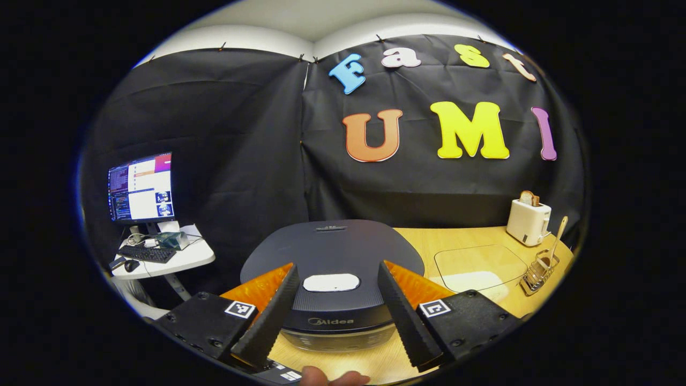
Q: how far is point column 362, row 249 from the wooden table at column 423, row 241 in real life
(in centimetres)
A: 47.6
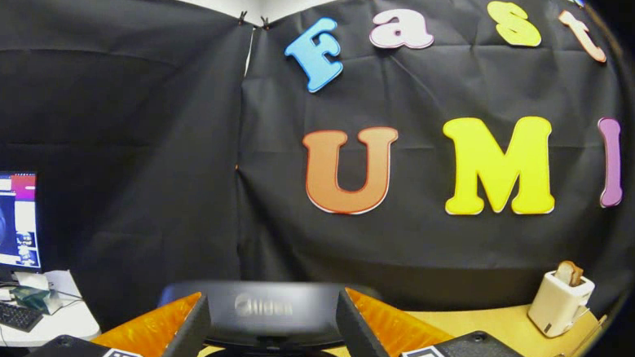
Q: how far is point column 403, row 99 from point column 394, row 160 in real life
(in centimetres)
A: 20.9
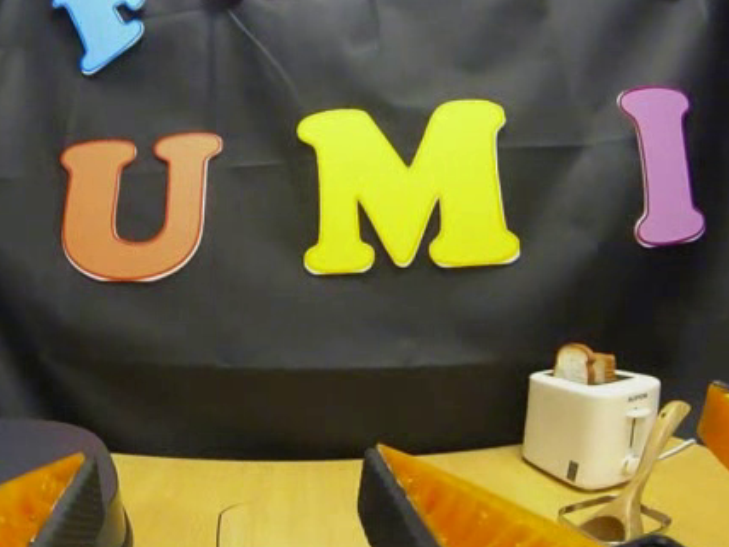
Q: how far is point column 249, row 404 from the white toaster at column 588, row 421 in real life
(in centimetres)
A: 49.0
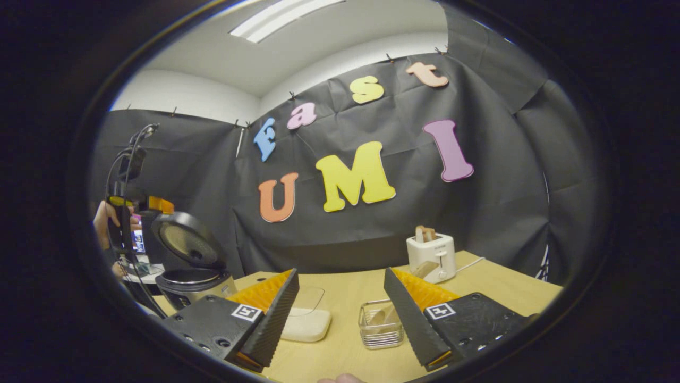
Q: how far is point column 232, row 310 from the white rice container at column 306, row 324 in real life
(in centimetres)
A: 31.5
